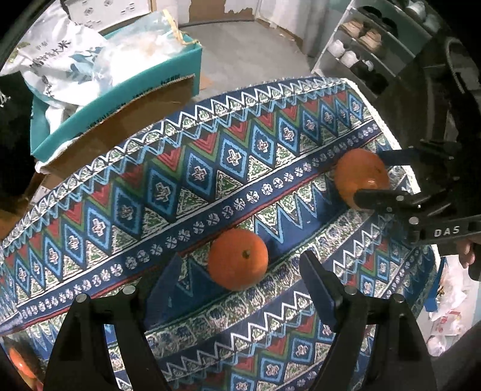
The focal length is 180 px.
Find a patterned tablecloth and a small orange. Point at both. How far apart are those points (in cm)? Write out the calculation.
Patterned tablecloth: pixel (180, 180), depth ≈ 15.1 cm
Small orange: pixel (237, 259), depth ≈ 11.6 cm
Offset in the image plane ≈ 7.4 cm
Depth offset = 15.1 - 11.6 = 3.5 cm
Straight-line distance = √(offset in the image plane² + depth offset²) = √(7.4² + 3.5²) = 8.2 cm
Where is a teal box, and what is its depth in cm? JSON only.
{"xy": [120, 90], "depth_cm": 19.6}
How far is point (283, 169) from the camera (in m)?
0.181
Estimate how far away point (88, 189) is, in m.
0.121
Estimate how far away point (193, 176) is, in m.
0.156
